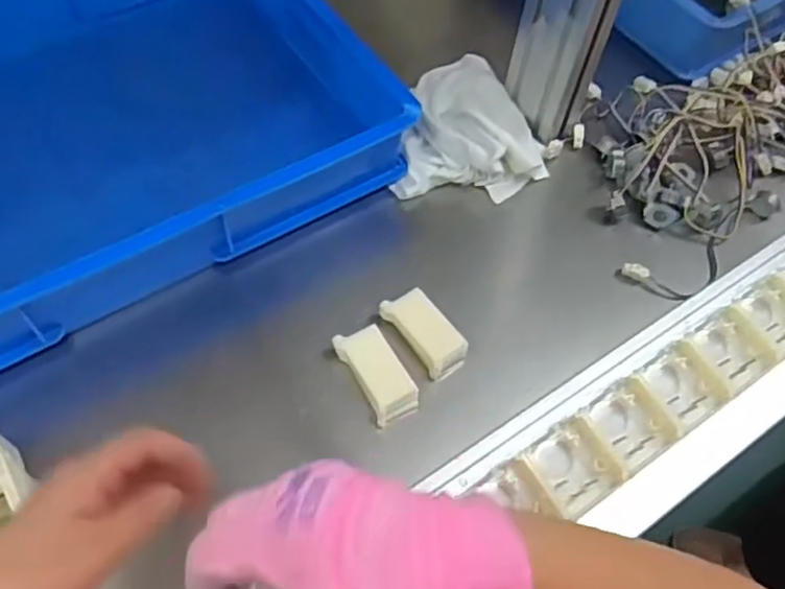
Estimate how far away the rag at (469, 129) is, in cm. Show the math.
Edge pixels: (402, 145), (543, 145)
Actual size ~ 15.0 cm
Size in the image = 543 - 402 = 141 px
Focal length ~ 690 px
Depth = focal length * actual size / size in the image = 690 * 15.0 / 141 = 73.4 cm
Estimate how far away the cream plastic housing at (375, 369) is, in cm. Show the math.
Edge pixels: (355, 332), (402, 415)
Actual size ~ 8.2 cm
Size in the image = sqrt((402 - 355)**2 + (415 - 332)**2) = 95 px
Depth = focal length * actual size / size in the image = 690 * 8.2 / 95 = 59.6 cm
